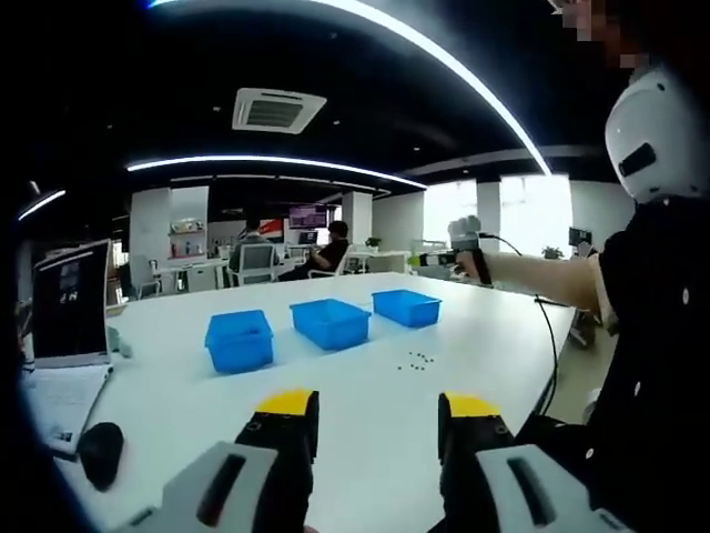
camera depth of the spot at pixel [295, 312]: 50.3 cm
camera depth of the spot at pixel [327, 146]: 317.0 cm
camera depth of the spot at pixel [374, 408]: 26.0 cm
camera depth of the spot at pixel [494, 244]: 422.4 cm
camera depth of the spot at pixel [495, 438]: 6.2 cm
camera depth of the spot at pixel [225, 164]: 310.2 cm
